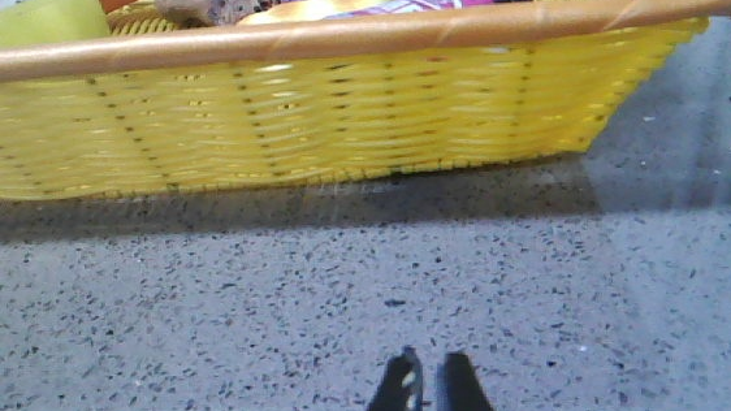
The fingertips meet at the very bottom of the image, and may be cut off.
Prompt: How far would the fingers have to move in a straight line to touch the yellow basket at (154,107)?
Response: 126 mm

